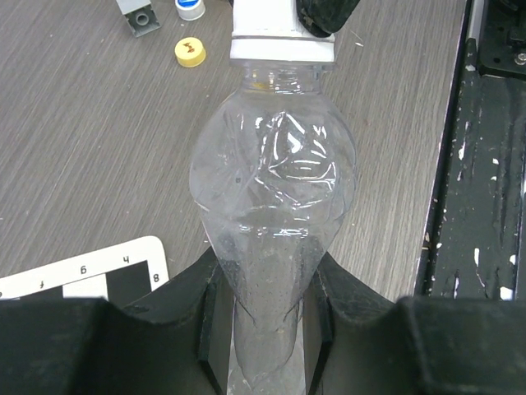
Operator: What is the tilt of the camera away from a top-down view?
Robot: 22 degrees
